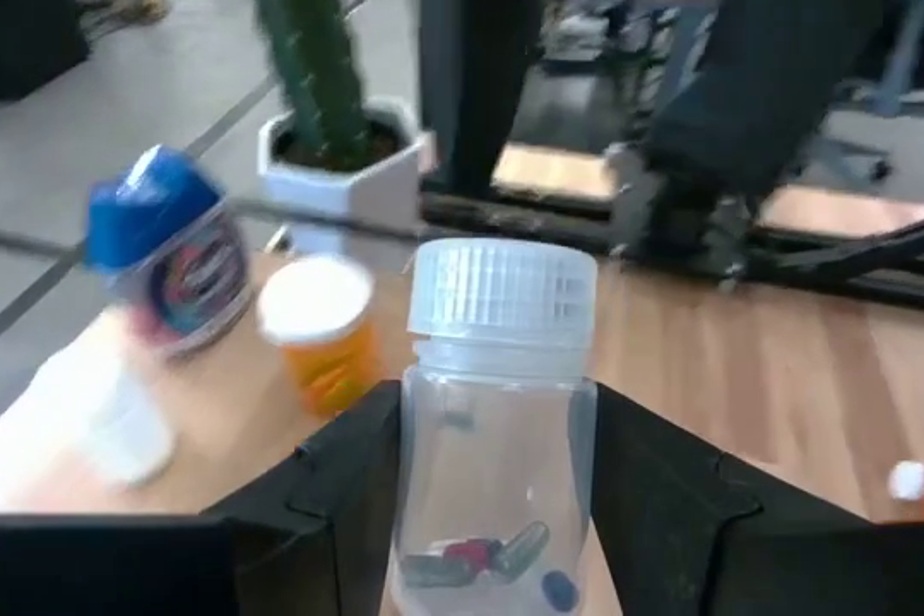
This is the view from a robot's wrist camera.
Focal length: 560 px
Q: Would making a life-size cutout of the white cap at column 503, row 291 as large as the blue jar really is require scaling it up?
A: yes
Q: Which of the white cap at column 503, row 291 or the blue jar would need the larger backdrop to be photographed in full?
A: the blue jar
Q: Were the blue jar exchanged with an item placed at the very middle of the picture, in which direction, left or right, would the item be carried?
A: left
Q: In a horizontally flipped copy of this photo, which side of the blue jar would the white cap at column 503, row 291 be on: left or right?
A: left
